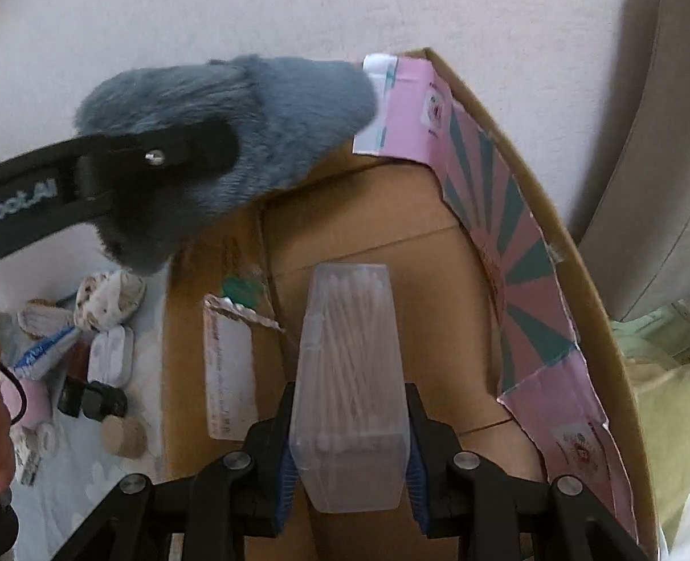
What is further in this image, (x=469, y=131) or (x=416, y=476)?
(x=469, y=131)

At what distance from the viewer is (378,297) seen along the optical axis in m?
0.125

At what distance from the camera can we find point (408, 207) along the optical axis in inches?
9.56

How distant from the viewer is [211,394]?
5.32 inches

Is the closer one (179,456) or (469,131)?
(179,456)

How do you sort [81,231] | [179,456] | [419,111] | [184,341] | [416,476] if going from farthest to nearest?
[81,231] > [419,111] > [184,341] > [179,456] > [416,476]

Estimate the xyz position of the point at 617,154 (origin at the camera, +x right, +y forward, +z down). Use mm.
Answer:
(300, 282, -145)

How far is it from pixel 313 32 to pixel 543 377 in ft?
0.739

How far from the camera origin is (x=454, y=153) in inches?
7.52

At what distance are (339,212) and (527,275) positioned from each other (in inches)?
6.14

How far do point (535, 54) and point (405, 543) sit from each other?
0.332 meters

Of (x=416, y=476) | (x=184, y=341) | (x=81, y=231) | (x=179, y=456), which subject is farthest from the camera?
(x=81, y=231)

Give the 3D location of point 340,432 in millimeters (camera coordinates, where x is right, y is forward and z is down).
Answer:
(-1, 84, 39)

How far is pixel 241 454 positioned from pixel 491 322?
6.27 inches

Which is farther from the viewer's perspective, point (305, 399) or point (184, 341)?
point (184, 341)

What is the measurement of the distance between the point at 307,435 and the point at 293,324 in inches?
5.40

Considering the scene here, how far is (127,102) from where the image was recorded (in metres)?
0.097

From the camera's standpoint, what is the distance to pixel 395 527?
5.69 inches

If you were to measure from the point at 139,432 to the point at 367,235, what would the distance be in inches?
8.91

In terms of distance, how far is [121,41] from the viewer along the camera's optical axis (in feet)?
0.501

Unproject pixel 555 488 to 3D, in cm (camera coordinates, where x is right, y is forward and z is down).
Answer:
(4.8, 5.8, 4.6)

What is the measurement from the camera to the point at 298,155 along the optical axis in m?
0.140

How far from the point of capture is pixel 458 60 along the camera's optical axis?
20.6 centimetres
